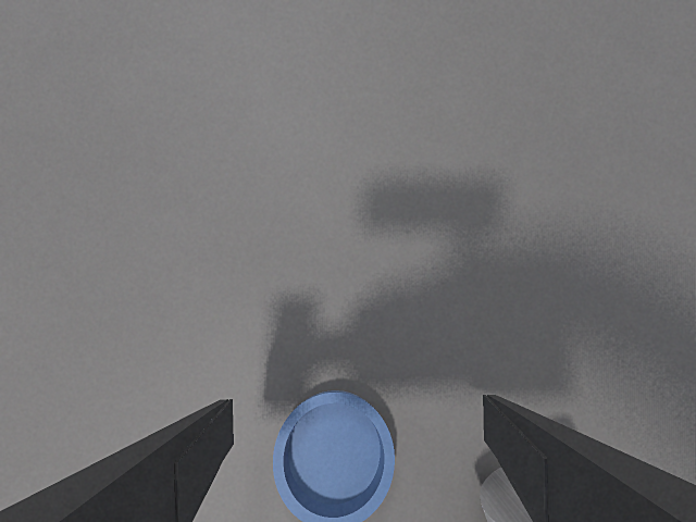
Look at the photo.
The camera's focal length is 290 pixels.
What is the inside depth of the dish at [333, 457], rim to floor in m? approx. 0.008 m
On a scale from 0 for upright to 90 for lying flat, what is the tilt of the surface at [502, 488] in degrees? approx. 0°
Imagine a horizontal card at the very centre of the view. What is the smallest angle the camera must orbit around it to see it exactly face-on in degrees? approx. 14°
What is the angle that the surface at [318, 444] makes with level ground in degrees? approx. 0°
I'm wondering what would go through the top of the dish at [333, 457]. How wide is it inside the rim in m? approx. 0.043 m
